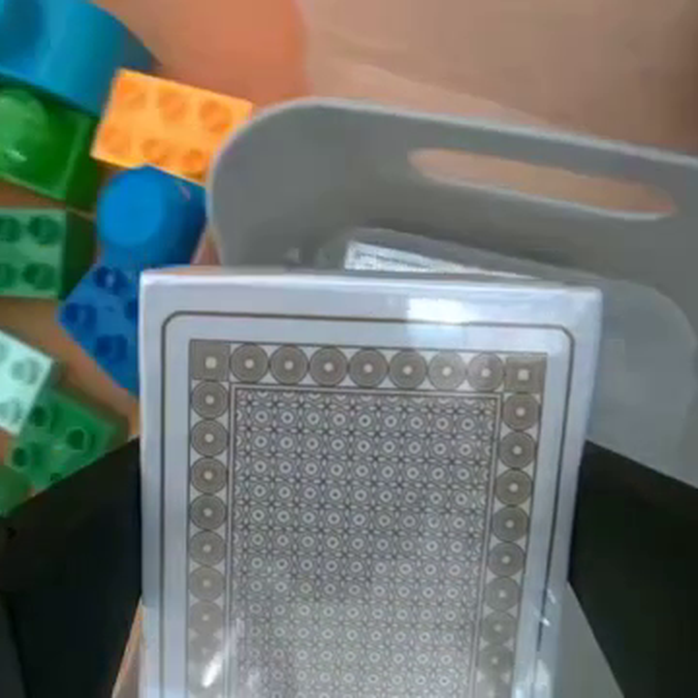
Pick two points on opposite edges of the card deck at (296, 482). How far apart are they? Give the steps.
True size ≈ 6.3 cm
Edges: (142, 482), (576, 482)
Size in pixels = 576 - 142 = 434 px
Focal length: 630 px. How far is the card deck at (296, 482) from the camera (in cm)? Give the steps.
Depth = focal length * true size / size in pixels = 630 * 6.3 / 434 = 9.1 cm
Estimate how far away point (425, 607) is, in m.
0.09
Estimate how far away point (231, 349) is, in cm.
8.9
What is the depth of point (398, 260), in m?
0.19
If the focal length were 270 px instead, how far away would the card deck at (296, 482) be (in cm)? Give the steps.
Depth = focal length * true size / size in pixels = 270 * 6.3 / 434 = 3.9 cm
